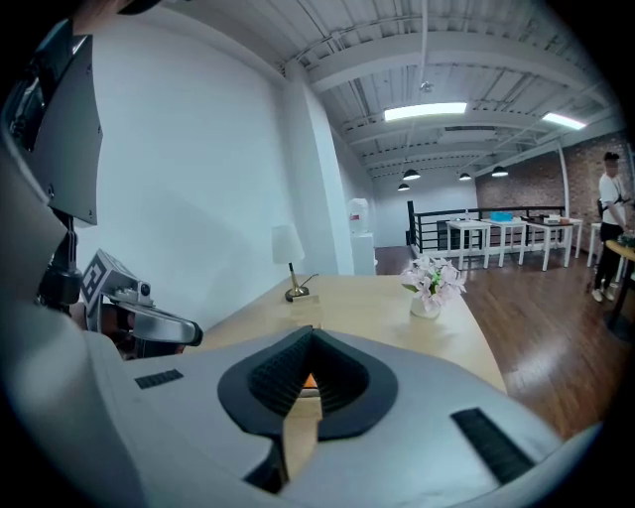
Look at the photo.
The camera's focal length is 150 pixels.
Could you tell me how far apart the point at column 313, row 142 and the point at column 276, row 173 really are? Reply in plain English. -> Just about 432 mm.
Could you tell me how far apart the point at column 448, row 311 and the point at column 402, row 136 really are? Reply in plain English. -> Just about 4205 mm.
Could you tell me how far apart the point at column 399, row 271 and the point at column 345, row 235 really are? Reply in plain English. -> Just about 1682 mm.
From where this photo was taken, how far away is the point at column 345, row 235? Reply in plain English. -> The camera is 1545 mm from the point at column 345, row 235.
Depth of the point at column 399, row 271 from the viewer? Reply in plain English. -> 2562 mm.
